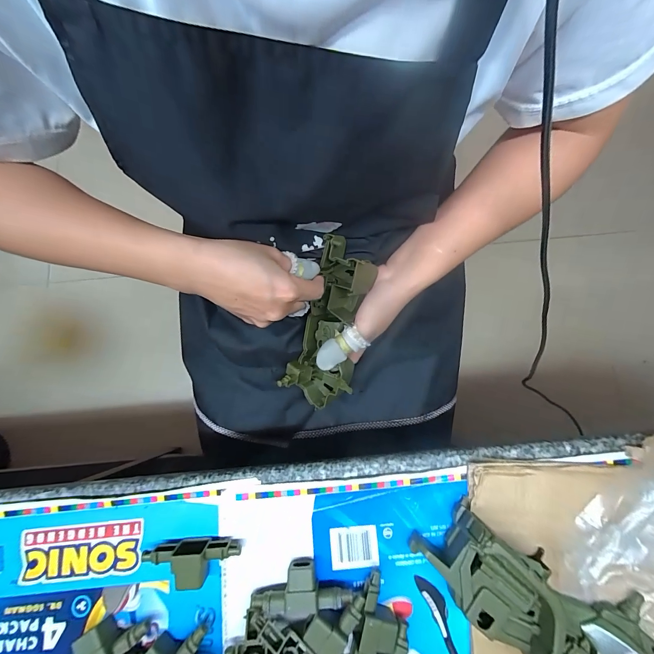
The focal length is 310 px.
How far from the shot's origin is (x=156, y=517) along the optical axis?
234 mm

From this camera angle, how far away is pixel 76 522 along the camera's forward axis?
23.3cm

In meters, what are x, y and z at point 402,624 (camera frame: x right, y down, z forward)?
(0.051, 0.201, 0.208)

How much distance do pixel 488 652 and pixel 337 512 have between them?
0.14m

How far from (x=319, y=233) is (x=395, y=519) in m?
0.25

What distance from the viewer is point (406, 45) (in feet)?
0.54

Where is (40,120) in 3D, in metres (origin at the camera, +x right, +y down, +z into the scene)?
(-0.204, -0.148, 0.221)

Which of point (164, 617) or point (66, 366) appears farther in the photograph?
point (66, 366)

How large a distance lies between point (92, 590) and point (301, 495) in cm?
16.2

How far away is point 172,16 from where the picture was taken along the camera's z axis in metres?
0.15

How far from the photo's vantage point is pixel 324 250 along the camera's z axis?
0.30 m

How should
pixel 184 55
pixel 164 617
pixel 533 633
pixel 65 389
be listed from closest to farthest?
1. pixel 184 55
2. pixel 533 633
3. pixel 164 617
4. pixel 65 389

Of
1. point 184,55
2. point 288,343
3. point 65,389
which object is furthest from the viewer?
point 65,389

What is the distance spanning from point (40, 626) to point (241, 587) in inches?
5.62

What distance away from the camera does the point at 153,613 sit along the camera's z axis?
22.1 centimetres

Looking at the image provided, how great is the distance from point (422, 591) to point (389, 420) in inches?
6.67

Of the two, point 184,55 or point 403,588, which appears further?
point 403,588

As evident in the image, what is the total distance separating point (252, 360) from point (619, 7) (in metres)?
0.40

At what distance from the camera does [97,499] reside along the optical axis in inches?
9.21

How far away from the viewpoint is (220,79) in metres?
0.17

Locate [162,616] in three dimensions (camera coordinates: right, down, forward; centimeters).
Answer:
(-11.7, 20.7, 22.1)

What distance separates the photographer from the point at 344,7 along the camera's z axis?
0.15m
